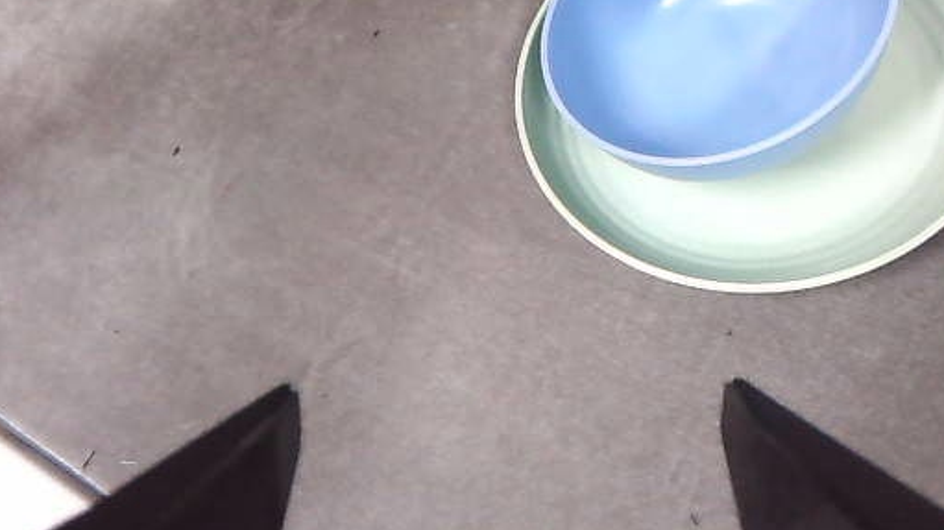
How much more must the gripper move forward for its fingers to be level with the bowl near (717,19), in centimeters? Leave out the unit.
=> 28.0
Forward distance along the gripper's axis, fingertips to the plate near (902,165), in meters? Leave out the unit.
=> 0.212
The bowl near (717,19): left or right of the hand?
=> right
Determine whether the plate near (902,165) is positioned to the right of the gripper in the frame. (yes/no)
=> Yes
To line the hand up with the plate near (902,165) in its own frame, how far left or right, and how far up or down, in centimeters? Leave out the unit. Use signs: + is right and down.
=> [15.5, 3.2]
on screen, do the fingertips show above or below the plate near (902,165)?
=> Below
